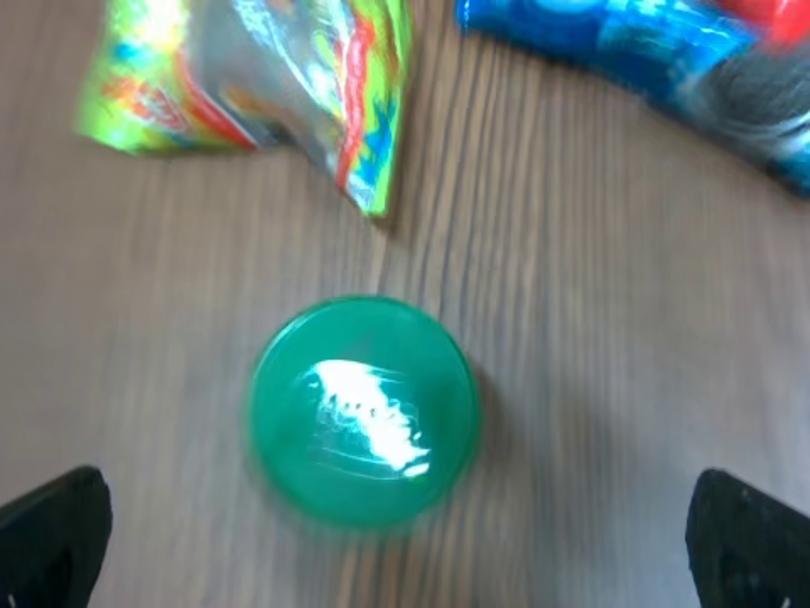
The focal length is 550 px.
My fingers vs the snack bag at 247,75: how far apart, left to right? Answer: 0.055 m left
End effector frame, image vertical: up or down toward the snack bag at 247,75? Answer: up
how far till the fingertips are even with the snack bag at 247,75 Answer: ~0.158 m
